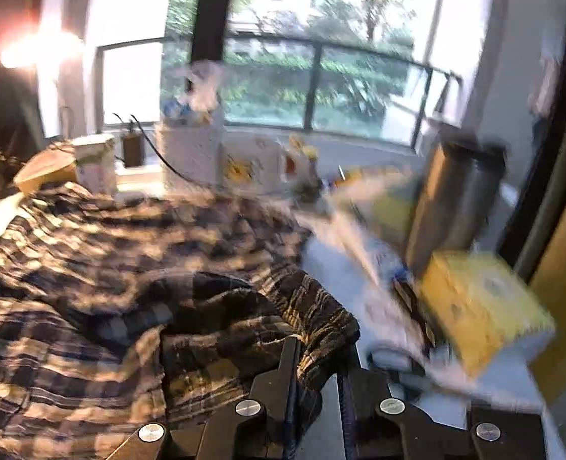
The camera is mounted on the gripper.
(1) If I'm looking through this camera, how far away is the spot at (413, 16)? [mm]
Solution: 1962 mm
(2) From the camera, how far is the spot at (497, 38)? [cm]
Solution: 135.5 cm
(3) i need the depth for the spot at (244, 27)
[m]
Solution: 1.764 m
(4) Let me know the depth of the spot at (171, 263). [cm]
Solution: 28.7 cm
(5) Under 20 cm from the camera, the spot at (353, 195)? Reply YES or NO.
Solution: NO
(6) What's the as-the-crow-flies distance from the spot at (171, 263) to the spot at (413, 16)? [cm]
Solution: 272.2 cm
